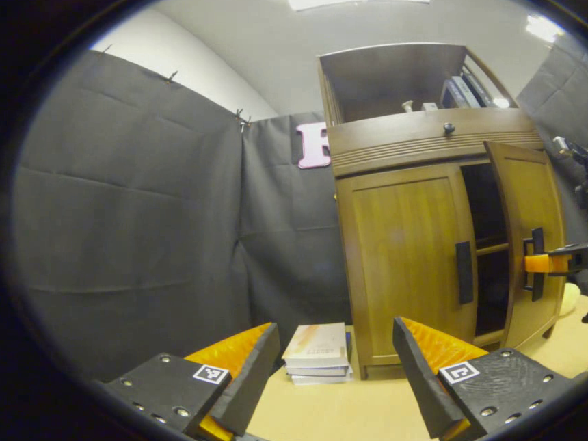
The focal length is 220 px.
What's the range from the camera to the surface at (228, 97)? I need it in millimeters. It's 1721 mm away.
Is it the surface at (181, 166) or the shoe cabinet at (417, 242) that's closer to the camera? The shoe cabinet at (417, 242) is closer to the camera.
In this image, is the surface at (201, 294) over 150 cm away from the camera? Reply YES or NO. NO
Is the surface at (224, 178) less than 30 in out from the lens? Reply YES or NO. NO
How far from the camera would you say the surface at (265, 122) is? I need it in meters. It's roughly 1.323 m from the lens.
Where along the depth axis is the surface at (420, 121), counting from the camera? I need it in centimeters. 41.3 cm or so.
